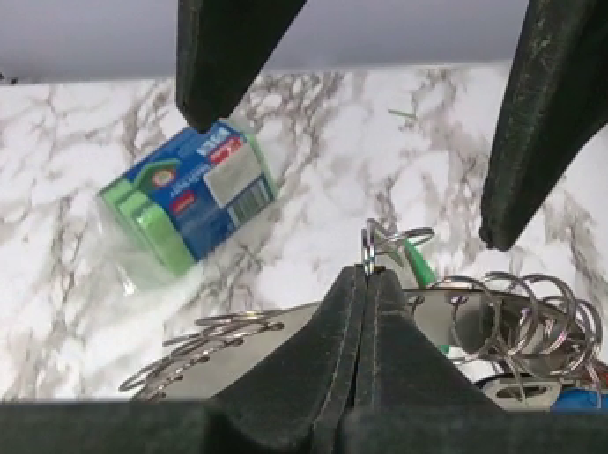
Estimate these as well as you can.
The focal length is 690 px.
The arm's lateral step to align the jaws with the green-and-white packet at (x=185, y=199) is 0.16 m left.
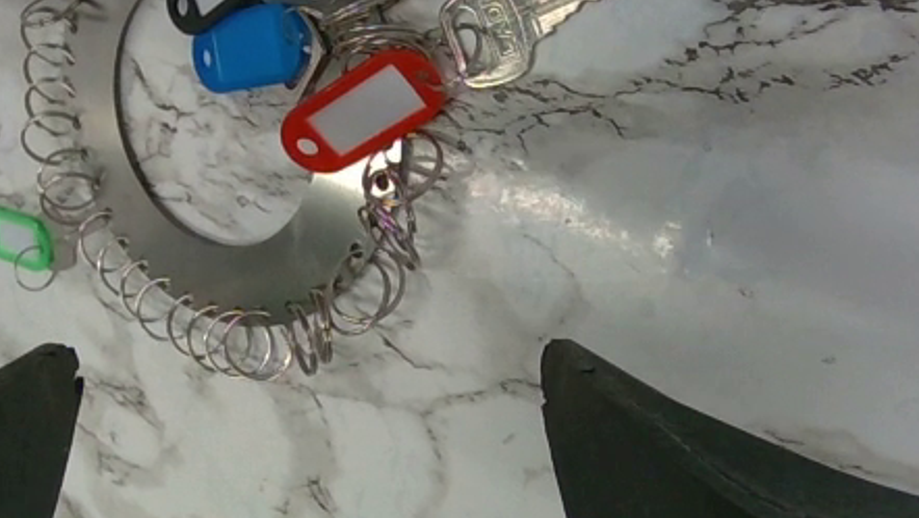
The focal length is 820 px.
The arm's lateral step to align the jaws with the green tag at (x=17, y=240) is 0.13 m left.
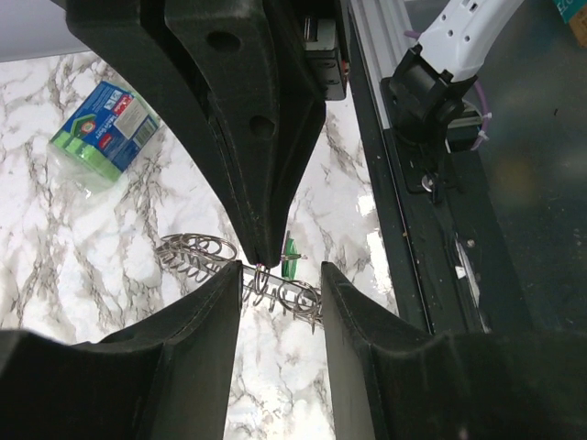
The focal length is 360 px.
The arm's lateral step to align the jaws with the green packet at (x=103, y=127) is 0.25 m left.
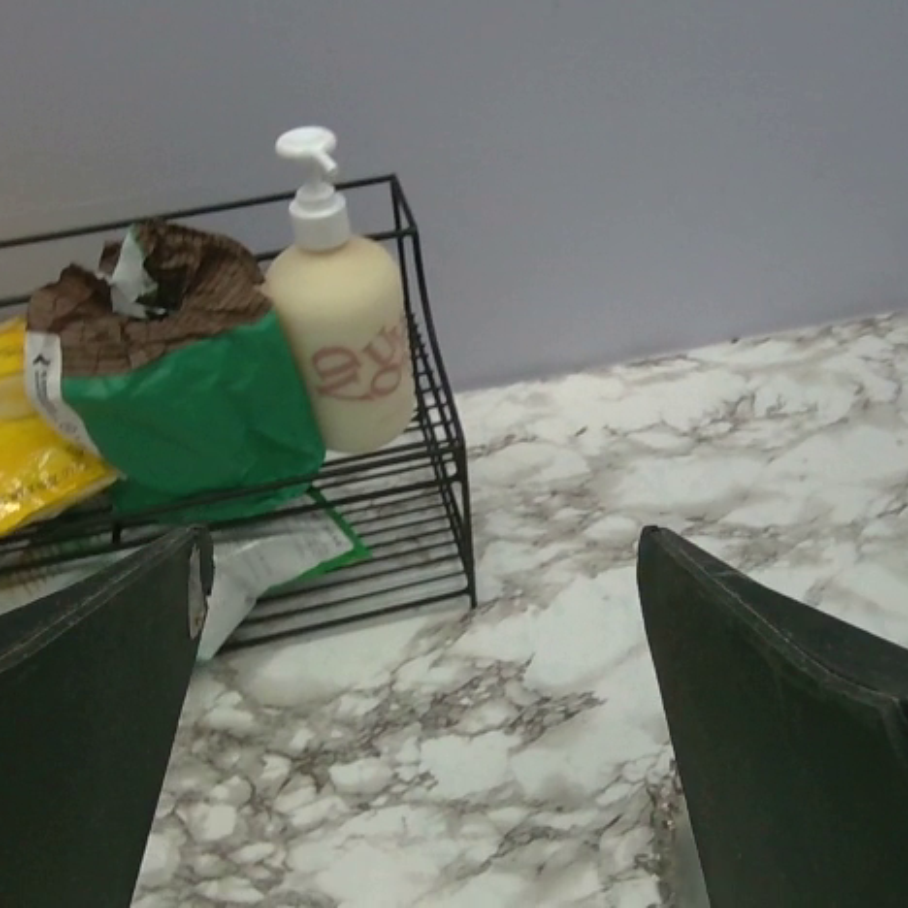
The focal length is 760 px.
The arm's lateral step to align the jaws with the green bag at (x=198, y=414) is 0.13 m left.
